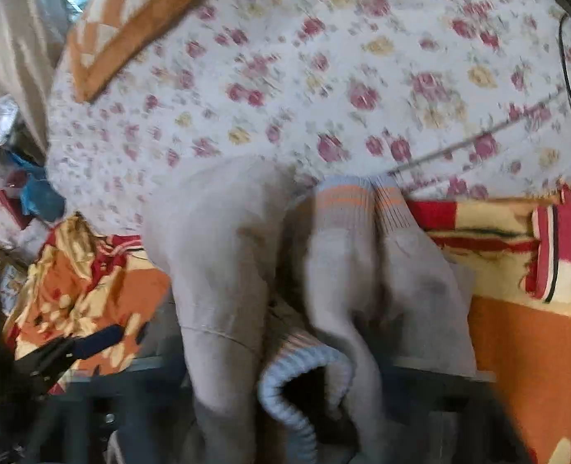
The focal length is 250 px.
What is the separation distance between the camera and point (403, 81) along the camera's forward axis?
0.592 feet

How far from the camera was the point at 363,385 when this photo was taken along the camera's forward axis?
0.07m

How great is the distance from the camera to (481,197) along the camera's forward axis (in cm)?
19.2

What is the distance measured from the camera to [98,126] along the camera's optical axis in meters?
0.39

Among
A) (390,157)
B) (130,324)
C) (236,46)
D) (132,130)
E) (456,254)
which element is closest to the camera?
(456,254)

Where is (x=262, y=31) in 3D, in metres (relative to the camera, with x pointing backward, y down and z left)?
(-0.225, -0.233, 0.023)

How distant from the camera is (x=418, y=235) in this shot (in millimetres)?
144

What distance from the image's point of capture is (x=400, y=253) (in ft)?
0.45

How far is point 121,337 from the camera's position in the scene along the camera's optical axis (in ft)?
0.61

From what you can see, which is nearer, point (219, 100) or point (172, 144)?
point (219, 100)

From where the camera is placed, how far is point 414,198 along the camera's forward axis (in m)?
0.22

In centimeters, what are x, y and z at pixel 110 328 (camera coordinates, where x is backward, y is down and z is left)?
(-17.9, 8.6, 15.9)

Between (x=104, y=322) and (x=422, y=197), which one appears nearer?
(x=422, y=197)

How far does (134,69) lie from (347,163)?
356 mm

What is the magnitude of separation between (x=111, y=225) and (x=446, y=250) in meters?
0.61

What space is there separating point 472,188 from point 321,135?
15.6cm

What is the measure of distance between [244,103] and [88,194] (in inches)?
19.91

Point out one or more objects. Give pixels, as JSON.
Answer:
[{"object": "orange checked cushion", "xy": [127, 17]}, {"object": "sweatshirt", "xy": [222, 253]}, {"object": "curtain", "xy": [3, 59]}]
